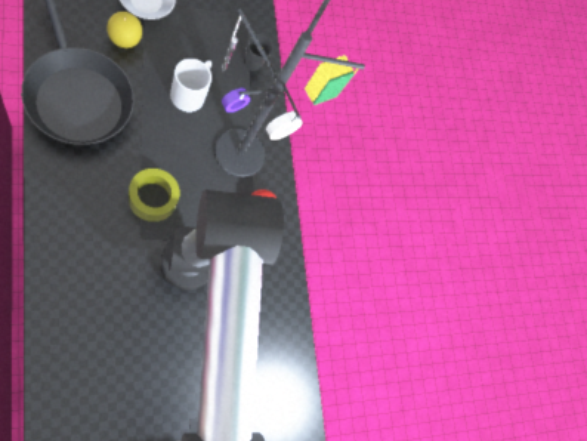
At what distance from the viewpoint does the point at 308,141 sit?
2545mm

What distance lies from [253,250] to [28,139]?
755 mm

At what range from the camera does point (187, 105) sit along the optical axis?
4.345ft

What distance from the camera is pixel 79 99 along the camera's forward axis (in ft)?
4.157

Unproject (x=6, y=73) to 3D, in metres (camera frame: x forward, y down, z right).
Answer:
(2.182, -0.588, -1.151)

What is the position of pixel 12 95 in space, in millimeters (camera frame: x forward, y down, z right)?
(2164, -496, -1120)

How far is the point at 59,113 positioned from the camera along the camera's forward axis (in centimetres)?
124.3

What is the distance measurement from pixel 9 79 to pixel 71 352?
152.0 centimetres

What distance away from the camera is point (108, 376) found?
111.7 centimetres

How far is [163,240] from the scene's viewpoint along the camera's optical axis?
1239mm

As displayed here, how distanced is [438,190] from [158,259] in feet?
5.927

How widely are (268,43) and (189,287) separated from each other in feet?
2.133

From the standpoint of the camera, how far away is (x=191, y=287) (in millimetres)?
1195

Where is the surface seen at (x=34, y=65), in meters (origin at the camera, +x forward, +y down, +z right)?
(1.218, -0.344, -0.578)

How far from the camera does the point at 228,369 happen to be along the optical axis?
26.99 inches

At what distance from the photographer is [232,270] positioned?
2.321ft
